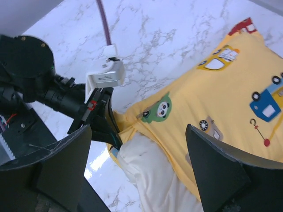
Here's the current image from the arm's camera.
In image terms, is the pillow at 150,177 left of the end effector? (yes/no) no
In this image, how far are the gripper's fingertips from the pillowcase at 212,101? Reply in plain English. Straight-line range from the fingertips to the pillowcase at 212,101: 22.0 centimetres.
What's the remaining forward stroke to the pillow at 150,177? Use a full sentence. Ignoring sideways offset, the pillow at 150,177 is ahead of the fingertips along the gripper's pointing direction by 0.5 centimetres.
